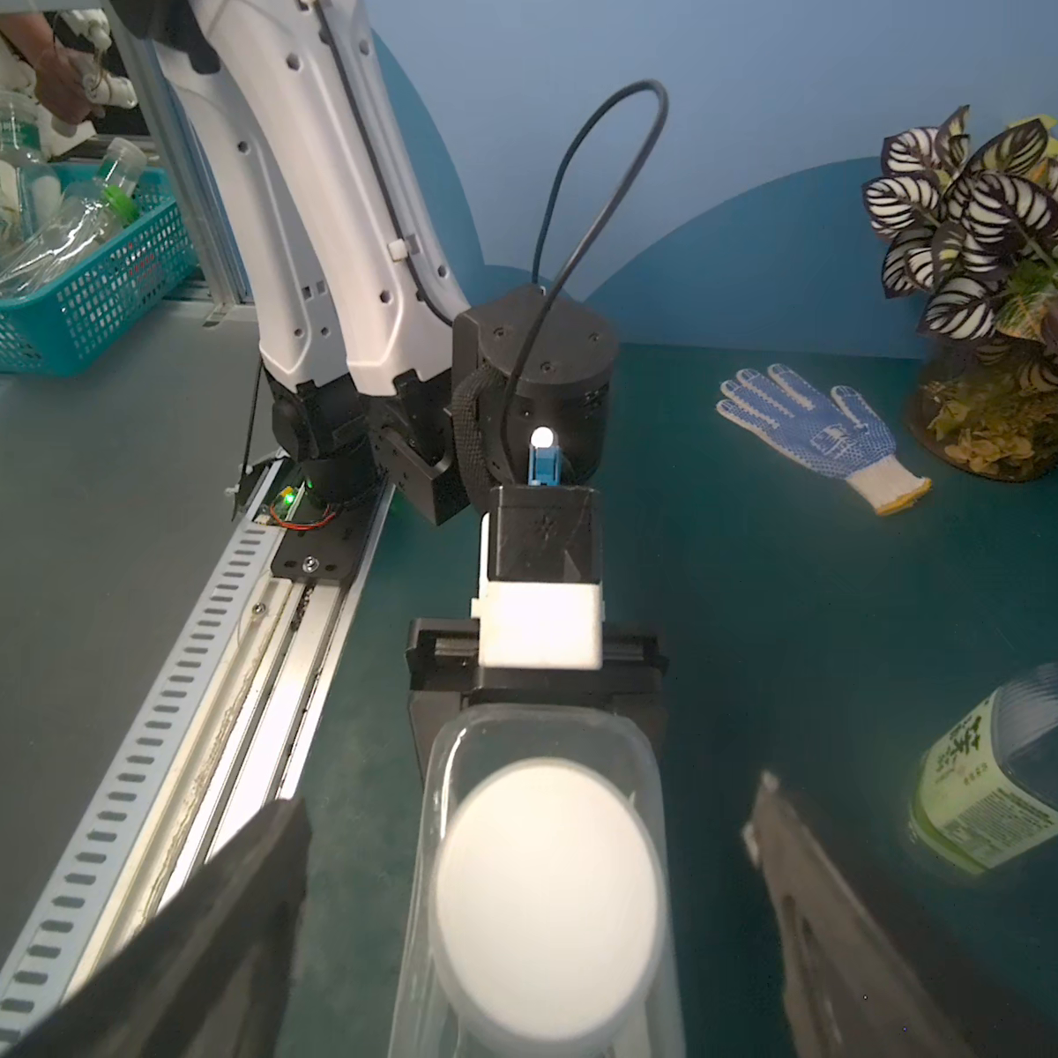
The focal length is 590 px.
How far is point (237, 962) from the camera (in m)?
0.075
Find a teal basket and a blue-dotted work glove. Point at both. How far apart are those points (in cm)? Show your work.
Teal basket: pixel (48, 332), depth ≈ 65.0 cm
Blue-dotted work glove: pixel (830, 435), depth ≈ 63.8 cm
Gap across the image ≈ 85.9 cm
Depth gap = 65.0 - 63.8 = 1.2 cm
Distance = √(gap across the image² + depth gap²) = √(85.9² + 1.2²) = 85.9 cm
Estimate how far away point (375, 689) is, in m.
0.446
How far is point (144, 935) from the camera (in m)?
0.065
